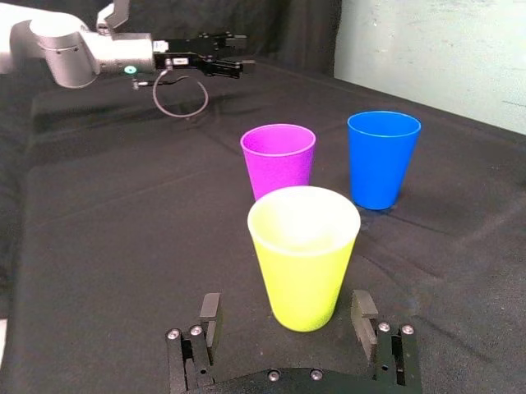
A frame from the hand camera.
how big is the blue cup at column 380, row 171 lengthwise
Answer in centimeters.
Around 9.6 cm
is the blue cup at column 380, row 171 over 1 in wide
Yes
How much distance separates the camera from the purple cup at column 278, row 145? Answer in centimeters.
Around 31.1 cm
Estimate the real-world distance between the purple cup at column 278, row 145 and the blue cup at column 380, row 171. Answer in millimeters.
Around 97 mm
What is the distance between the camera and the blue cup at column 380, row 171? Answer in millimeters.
Around 289 mm
